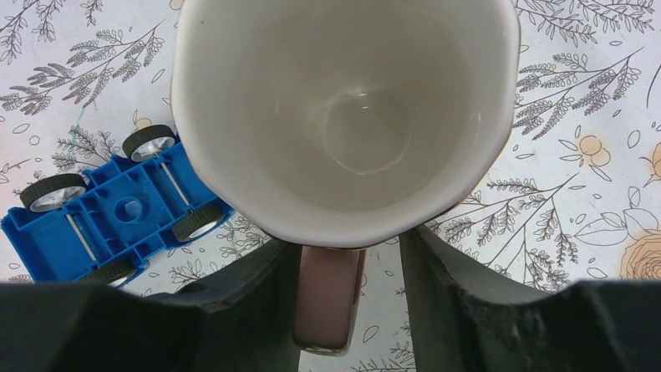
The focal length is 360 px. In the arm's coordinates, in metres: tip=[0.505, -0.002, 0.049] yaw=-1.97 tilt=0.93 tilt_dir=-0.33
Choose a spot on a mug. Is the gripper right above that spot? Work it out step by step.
Mug: at (368, 165)
Going straight down, the gripper lands at: (355, 221)
Gap right in the picture: about 0.005 m
Gap up in the picture: about 0.024 m
Picture right, in the arm's axes = (cos(yaw), sin(yaw)) = (cos(-1.97), sin(-1.97)) = (-0.389, -0.921)
Picture up, in the arm's axes = (-sin(yaw), cos(yaw)) = (0.921, -0.389)
Move = gap right * picture right + gap up * picture up = 0.005 * (-0.389, -0.921) + 0.024 * (0.921, -0.389) = (0.020, -0.014) m
Goal = tip + move = (0.505, -0.002) + (0.020, -0.014) = (0.525, -0.016) m
Length of the move = sqrt(0.020^2 + (-0.014)^2) = 0.024 m
Lined up (within 0.02 m)? 0.024 >= 0.02, so no
